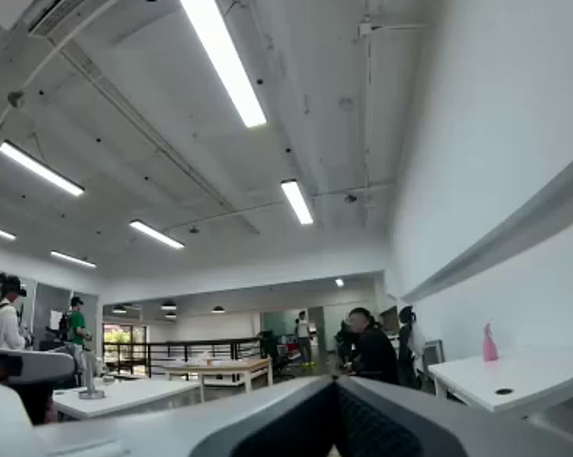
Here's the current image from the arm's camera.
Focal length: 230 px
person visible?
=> yes
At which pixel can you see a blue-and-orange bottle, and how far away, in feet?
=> I don't see a blue-and-orange bottle.
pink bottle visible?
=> yes
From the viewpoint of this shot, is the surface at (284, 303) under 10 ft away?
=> no
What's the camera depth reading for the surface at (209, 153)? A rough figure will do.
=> ~11 ft
